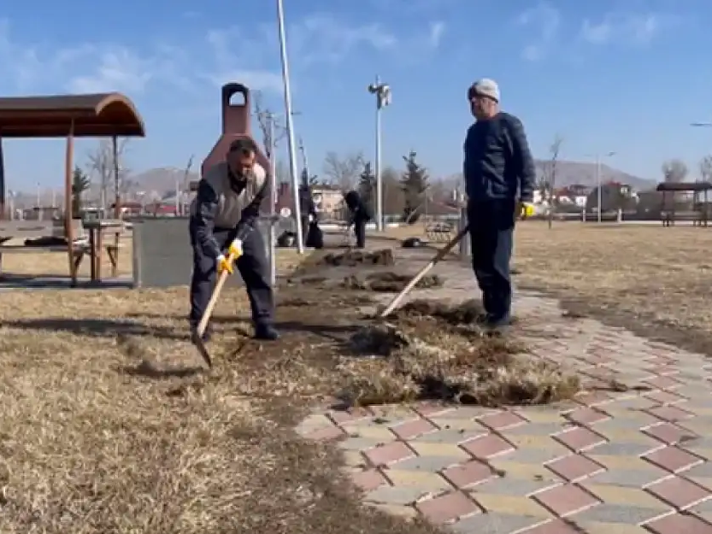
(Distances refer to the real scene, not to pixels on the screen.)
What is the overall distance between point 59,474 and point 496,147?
4.18 m

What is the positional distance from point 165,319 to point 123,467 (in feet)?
13.1

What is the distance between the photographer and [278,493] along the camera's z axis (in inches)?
112

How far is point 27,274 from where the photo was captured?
41.7 ft

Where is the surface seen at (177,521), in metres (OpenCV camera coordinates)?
(-0.55, 0.78, 2.54)

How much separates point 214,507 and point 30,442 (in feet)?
3.40

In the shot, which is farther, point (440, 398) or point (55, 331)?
point (55, 331)

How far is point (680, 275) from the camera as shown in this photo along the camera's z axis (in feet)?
38.0

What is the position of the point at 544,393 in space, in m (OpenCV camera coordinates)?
(0.90, 0.60, 4.04)

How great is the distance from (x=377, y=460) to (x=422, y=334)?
86.8 inches

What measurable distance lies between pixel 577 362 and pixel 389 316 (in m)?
1.92

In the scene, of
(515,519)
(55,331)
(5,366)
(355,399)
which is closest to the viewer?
(515,519)

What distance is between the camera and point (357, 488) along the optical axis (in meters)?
2.92

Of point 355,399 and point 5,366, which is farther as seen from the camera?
point 5,366

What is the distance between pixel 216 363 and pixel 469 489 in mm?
2399

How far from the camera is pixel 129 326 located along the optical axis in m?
6.46

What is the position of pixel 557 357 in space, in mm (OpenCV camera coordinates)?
(1225, 551, 5158)

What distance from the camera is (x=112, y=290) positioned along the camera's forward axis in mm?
9600

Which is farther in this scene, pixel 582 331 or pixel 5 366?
pixel 582 331

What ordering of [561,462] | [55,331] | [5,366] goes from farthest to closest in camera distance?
[55,331] > [5,366] > [561,462]

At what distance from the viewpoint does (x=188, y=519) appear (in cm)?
257

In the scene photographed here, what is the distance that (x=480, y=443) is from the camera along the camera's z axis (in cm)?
340

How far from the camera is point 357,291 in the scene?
9250 millimetres
